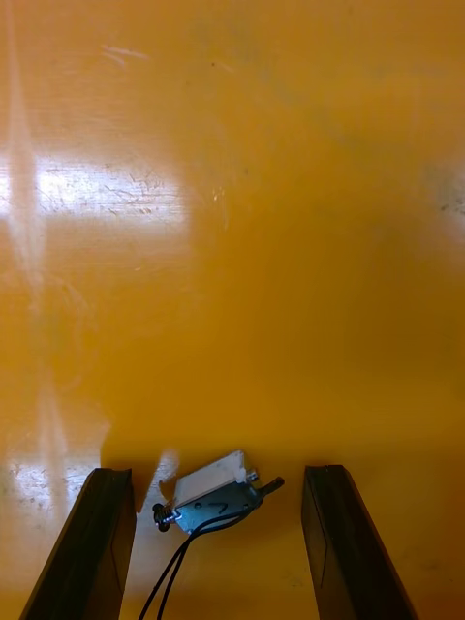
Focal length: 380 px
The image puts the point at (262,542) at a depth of 107 mm.
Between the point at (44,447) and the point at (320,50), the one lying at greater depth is the point at (44,447).
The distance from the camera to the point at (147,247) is 88 mm.
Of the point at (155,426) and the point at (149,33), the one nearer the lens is the point at (149,33).
